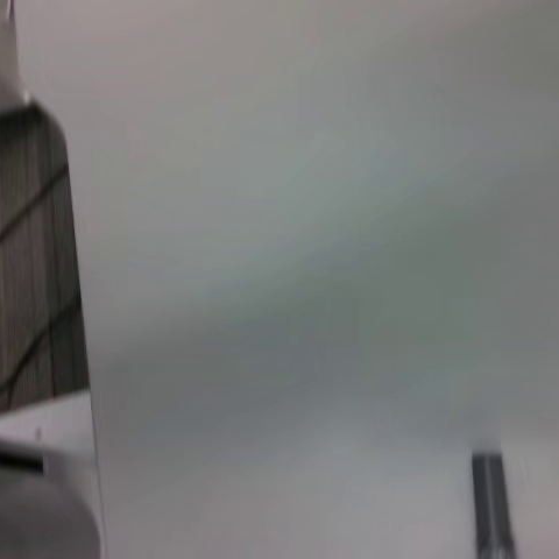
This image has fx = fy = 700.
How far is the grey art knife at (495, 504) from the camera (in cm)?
24.7
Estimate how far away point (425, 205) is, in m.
0.316
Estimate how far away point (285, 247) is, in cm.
32.1
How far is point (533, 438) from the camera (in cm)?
26.9
